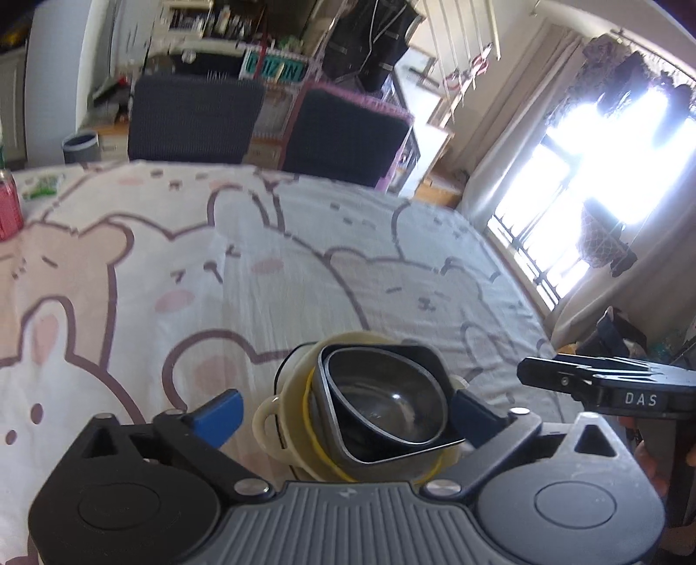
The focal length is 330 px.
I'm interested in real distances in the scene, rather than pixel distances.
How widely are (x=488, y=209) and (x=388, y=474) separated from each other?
2955 millimetres

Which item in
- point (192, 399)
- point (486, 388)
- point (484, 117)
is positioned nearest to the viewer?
point (192, 399)

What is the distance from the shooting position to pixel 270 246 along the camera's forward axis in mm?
462

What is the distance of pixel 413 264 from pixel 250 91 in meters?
0.689

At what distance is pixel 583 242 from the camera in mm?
1471

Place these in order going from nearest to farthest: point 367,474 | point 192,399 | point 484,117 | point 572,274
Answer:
point 367,474 < point 192,399 < point 572,274 < point 484,117

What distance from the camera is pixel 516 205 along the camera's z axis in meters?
2.626

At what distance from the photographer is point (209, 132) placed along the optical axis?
30.59 inches

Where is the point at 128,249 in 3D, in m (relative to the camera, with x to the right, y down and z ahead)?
(-0.289, -0.090, 0.355)

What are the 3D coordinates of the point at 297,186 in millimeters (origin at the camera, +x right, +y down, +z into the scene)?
(-96, -255, 592)

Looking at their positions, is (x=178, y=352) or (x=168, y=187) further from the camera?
(x=168, y=187)

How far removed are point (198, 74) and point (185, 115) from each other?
1.169 metres

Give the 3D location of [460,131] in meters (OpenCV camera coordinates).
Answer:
(1.070, -1.765, 2.572)

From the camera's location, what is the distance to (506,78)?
211.4 cm

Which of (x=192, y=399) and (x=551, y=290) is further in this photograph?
(x=551, y=290)

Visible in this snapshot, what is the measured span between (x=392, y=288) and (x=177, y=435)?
45.4cm

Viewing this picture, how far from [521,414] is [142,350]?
1.099 feet

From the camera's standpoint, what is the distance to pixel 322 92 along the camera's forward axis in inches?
33.57

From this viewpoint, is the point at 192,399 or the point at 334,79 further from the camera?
the point at 334,79

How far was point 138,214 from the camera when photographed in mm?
397

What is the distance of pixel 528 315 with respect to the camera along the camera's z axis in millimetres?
636

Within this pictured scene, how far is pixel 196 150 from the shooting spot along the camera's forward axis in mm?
802

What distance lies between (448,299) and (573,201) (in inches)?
96.40
